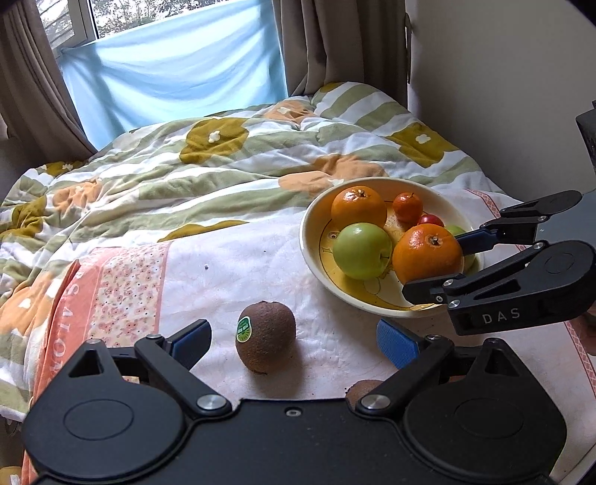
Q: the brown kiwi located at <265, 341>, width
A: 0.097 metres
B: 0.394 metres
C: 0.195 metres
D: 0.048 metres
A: D
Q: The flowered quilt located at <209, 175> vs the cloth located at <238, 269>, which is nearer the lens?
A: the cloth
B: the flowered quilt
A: A
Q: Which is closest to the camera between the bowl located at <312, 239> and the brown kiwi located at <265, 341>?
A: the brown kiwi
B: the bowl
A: A
